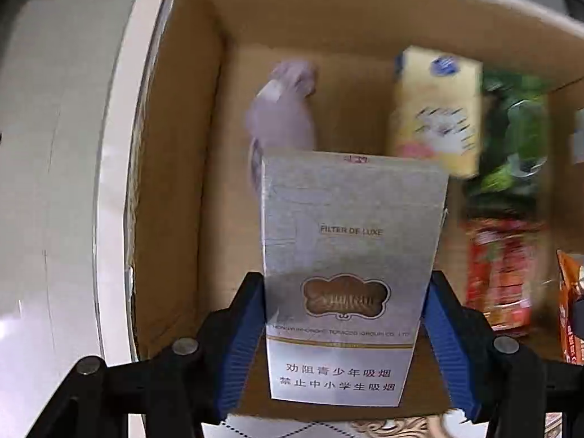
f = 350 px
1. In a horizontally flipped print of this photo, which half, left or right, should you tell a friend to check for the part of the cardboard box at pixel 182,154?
Right.
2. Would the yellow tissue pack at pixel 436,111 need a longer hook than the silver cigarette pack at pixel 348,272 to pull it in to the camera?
Yes.
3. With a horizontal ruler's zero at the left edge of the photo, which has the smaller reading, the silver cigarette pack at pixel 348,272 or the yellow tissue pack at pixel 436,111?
The silver cigarette pack.
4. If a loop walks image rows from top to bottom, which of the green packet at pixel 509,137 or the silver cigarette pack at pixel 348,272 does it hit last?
The silver cigarette pack.
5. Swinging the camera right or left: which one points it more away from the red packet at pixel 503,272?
Left.
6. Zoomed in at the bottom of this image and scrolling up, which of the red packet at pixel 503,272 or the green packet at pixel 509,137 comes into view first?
The red packet.
